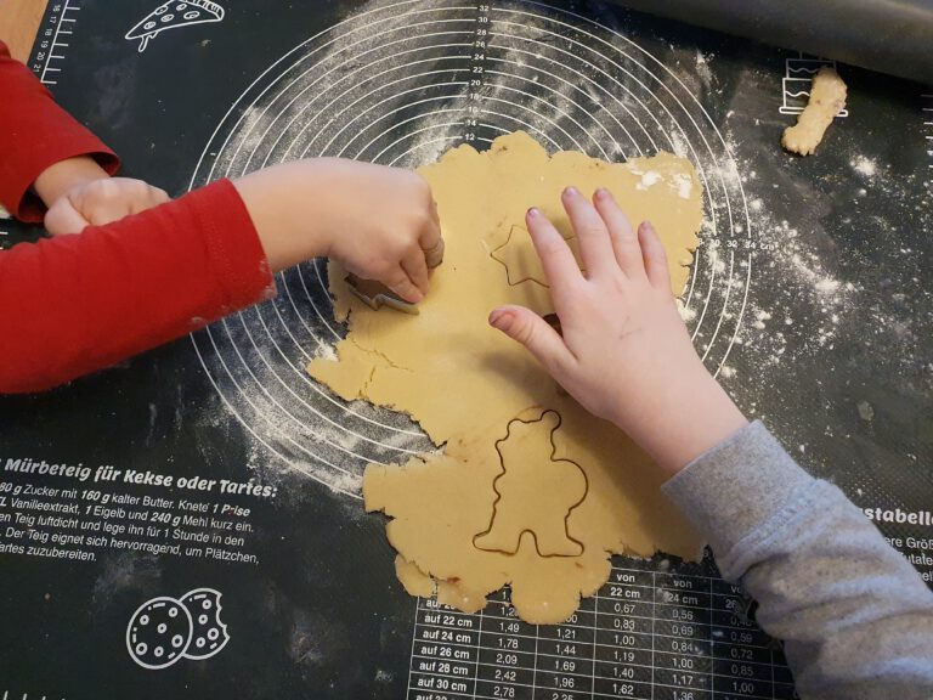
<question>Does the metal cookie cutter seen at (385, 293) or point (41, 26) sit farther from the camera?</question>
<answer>point (41, 26)</answer>
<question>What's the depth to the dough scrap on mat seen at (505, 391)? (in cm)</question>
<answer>63.9</answer>
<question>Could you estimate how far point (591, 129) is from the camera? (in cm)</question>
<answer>71.1</answer>
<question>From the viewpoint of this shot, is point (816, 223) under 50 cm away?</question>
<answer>Nope</answer>
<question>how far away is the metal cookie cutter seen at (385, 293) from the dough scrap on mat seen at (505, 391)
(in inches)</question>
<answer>3.7</answer>
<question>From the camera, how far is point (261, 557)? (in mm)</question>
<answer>630</answer>
